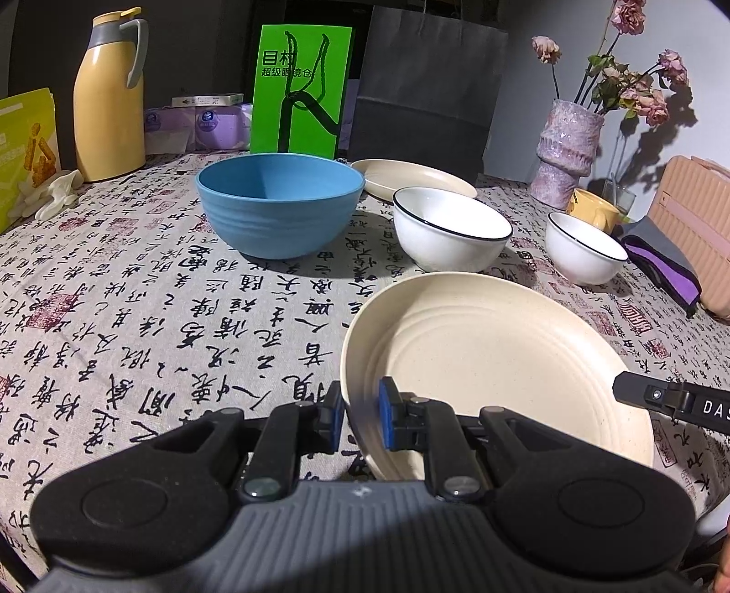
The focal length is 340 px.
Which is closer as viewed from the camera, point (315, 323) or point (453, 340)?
point (453, 340)

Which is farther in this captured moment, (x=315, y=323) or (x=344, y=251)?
(x=344, y=251)

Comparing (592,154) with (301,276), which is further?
(592,154)

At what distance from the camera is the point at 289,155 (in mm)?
340

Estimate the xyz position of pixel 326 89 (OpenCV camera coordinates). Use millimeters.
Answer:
(-68, -402, 548)

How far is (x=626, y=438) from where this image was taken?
0.150 meters

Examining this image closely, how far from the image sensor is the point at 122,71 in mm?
357

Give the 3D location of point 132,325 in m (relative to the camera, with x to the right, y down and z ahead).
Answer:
(-0.166, 0.015, 0.205)

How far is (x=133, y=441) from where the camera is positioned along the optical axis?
13.9 cm

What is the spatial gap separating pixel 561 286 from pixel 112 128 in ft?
2.351

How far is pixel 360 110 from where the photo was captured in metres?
0.575

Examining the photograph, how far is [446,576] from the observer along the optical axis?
3.7 centimetres

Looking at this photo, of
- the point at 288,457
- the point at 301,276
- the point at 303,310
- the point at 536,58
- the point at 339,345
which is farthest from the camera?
the point at 536,58

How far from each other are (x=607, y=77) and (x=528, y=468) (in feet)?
2.756

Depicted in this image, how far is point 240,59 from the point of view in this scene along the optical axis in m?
2.652

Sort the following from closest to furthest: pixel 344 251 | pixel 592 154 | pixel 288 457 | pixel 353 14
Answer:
pixel 288 457 → pixel 344 251 → pixel 592 154 → pixel 353 14

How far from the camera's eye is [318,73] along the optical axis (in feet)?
1.737

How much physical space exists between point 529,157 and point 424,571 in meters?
1.752

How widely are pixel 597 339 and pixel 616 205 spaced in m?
0.659

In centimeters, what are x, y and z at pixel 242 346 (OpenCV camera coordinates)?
(-7.8, 2.8, 21.0)

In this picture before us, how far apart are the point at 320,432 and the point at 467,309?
169mm

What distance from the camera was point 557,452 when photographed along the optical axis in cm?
6.4

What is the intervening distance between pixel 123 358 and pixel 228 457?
0.533 ft
